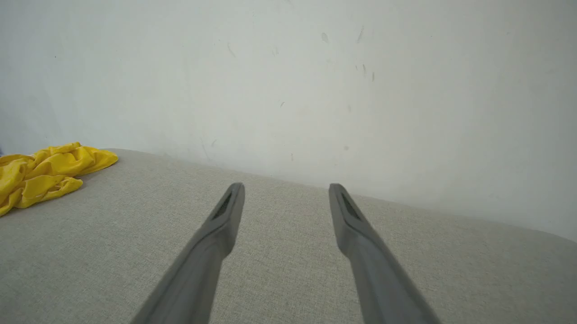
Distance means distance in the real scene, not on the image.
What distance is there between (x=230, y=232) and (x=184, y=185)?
1.133ft

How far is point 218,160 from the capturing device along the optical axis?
627 millimetres

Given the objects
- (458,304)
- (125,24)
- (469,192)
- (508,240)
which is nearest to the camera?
(458,304)

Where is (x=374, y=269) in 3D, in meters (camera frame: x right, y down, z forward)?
(0.025, 0.031, 0.063)

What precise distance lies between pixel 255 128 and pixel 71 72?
0.63 m

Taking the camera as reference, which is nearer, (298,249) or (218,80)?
(298,249)

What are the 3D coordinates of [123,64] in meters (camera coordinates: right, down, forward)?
(-0.430, -0.258, 0.578)

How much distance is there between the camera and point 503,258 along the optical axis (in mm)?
277

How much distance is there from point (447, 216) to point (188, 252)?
16.27 inches

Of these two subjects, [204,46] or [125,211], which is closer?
[125,211]

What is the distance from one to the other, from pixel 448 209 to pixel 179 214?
523 millimetres

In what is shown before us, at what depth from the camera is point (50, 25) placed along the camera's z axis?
59.8 cm

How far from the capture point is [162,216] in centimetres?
31.5

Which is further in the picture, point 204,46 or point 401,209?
point 204,46

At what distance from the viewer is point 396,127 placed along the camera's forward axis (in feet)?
1.39

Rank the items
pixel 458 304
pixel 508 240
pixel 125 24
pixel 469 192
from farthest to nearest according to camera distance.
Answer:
pixel 125 24 > pixel 469 192 > pixel 508 240 > pixel 458 304

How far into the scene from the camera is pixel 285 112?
0.49 metres

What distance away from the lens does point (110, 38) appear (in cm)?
55.2

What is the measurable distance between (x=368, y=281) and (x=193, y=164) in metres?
0.47

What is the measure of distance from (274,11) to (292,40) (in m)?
0.06

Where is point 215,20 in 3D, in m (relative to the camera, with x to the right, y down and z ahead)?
(-0.142, -0.284, 0.444)

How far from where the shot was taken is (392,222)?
332 millimetres

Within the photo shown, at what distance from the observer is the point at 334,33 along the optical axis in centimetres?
38.3
